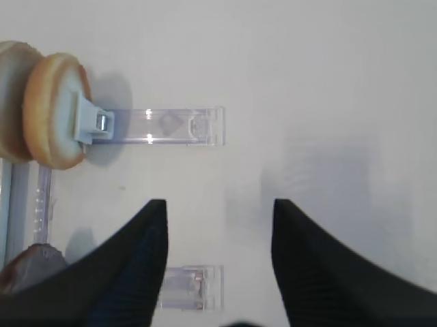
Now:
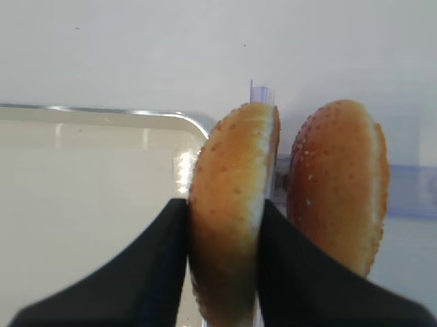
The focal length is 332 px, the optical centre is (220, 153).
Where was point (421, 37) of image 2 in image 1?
[152, 28]
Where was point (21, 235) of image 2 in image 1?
out of view
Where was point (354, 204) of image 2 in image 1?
[32, 99]
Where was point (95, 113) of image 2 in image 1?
out of view
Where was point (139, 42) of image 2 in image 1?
out of view
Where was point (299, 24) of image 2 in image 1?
[77, 21]
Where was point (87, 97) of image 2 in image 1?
out of view
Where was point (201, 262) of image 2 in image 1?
moved
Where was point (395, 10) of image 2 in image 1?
[136, 11]
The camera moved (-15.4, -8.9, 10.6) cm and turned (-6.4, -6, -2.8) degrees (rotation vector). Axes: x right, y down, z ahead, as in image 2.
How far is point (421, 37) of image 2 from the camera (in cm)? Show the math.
In image 1: (152, 28)
Lens distortion: small
Without the rotation = (152, 28) rotated by (6.4, 6, 2.8) degrees = (192, -17)
Parallax in x = 192 - 421 = -229 px
Pixels from centre = 192 - 220 = -28 px
Depth = (focal length × move right - pixels from centre × move ahead) / parallax = (332 × (-15.4) - (-28) × 10.6) / (-229) = (-5112.8 - (-296.8)) / (-229) = -4816 / (-229) = 21.0 cm
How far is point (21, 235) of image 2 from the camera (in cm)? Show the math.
In image 1: out of view, so can't triangulate
Estimated depth ≈ 26.2 cm
